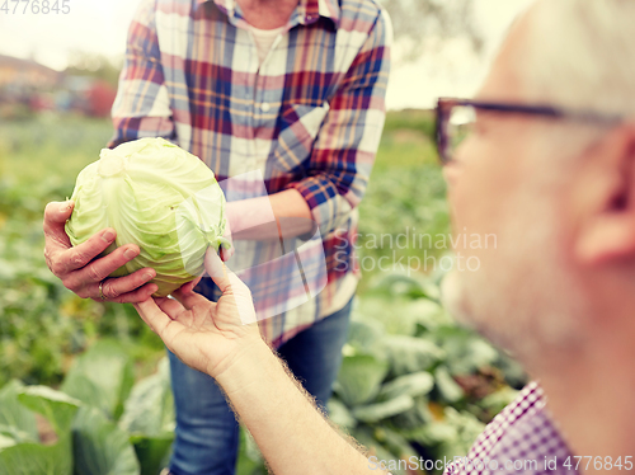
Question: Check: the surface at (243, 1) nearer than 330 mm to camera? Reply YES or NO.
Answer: NO

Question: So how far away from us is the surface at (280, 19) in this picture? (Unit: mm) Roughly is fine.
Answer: 714 mm

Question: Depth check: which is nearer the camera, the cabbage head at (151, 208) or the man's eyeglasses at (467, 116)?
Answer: the man's eyeglasses

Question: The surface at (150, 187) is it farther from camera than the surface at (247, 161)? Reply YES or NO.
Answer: NO

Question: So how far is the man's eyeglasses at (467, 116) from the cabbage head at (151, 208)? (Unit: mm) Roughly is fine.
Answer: 308 mm

